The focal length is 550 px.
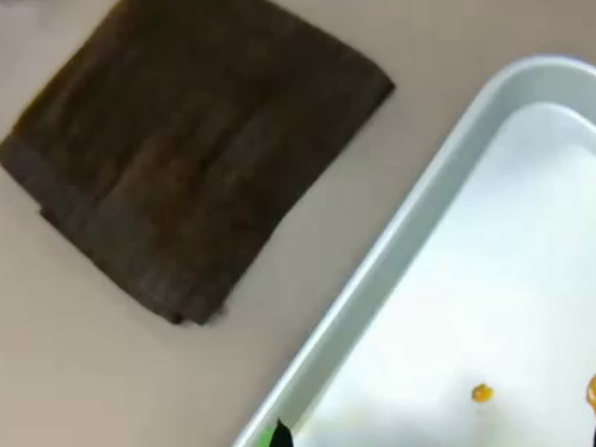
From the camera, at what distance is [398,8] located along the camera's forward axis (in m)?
0.28

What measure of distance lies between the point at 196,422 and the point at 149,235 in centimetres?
8.9

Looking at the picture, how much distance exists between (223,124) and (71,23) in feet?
0.43

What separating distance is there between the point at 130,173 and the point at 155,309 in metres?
0.07

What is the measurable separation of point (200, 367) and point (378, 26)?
0.646ft

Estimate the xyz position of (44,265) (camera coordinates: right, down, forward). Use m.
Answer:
(-0.132, 0.020, 0.265)

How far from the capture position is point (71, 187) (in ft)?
0.85

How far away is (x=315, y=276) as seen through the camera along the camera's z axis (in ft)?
0.82

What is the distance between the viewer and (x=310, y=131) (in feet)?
0.86

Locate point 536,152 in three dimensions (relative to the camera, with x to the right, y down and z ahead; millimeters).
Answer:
(119, -37, 257)

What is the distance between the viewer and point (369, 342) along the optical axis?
0.24 metres

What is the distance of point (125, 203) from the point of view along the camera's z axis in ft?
0.84

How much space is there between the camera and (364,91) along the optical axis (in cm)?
26.3

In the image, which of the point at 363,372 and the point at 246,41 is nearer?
the point at 363,372

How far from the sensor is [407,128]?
0.27 meters

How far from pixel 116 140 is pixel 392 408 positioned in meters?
0.19

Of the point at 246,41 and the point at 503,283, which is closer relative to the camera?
the point at 503,283

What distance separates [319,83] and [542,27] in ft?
0.43

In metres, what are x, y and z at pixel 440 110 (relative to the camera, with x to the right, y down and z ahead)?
(0.071, -0.058, 0.266)

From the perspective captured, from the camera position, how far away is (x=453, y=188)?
25.0 centimetres

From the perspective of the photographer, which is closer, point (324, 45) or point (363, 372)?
point (363, 372)
